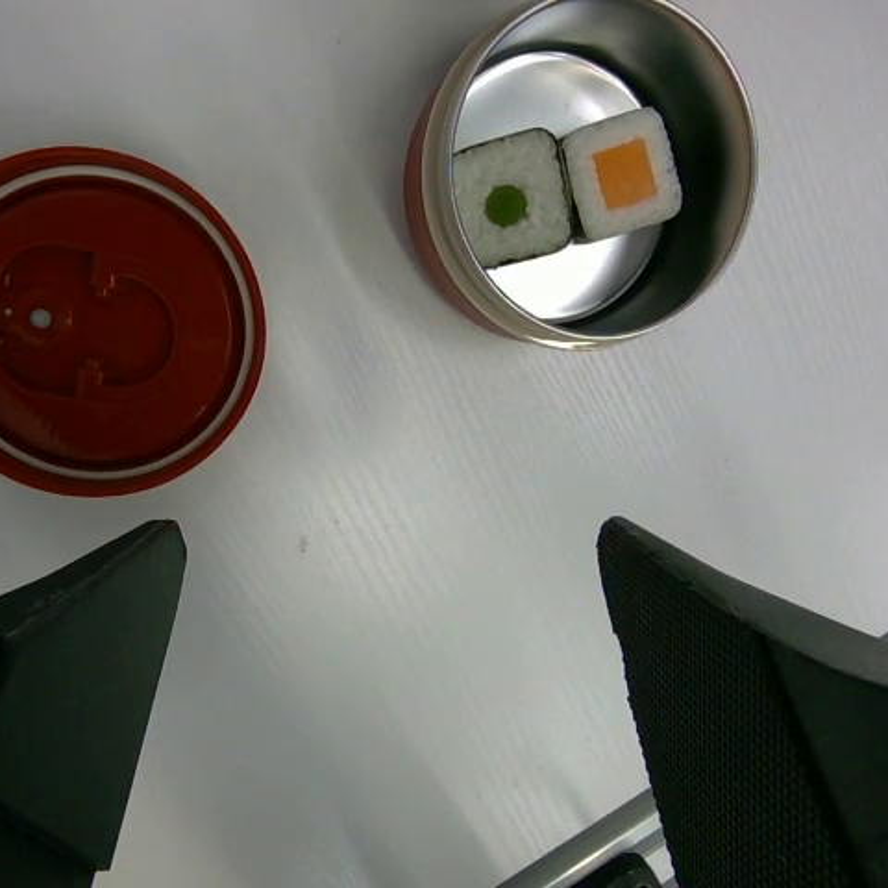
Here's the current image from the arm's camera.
> Sweeping your gaze from the left side of the picture, which of the red lid at [84, 333] or the sushi at [507, 180] would you notice later?
the sushi
> Would moving the gripper rightward in the image take it from the sushi at [507, 180] toward the red lid at [84, 333]?
no
